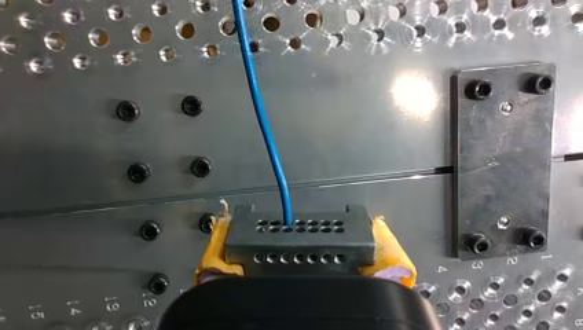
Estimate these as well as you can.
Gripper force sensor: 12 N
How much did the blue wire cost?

The photo can't tell.

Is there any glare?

Yes, a bright spot at upper right.

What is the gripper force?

12 N

Report the depth value at the black bolted plate at column 505, row 158.

213 millimetres.

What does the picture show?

A blue wire runs into a dark connector with rows of holes, between yellow-tipped gripper fingers, above a dark metal surface with bolts and holes.

